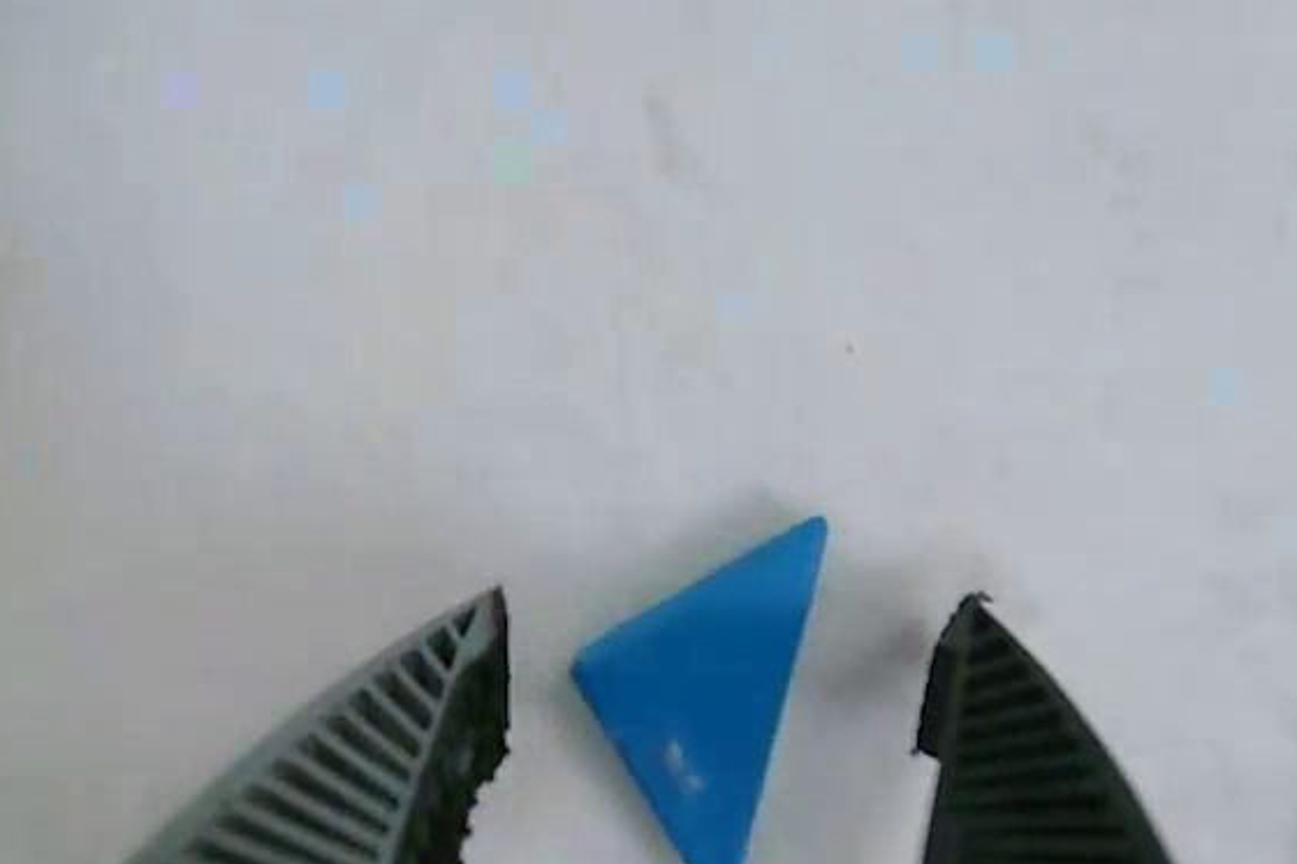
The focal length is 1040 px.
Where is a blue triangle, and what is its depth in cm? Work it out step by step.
Location: (684, 684)
Edges: (573, 665), (779, 719)
Span in pixels = sqrt((779 - 573)^2 + (719 - 665)^2) = 213 px
Physical span: about 2.3 cm
Distance = focal length * physical span / span in pixels = 1040 * 2.3 / 213 = 11.2 cm
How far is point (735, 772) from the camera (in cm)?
11.3
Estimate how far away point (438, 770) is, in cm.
9.8
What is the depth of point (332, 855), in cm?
8.5
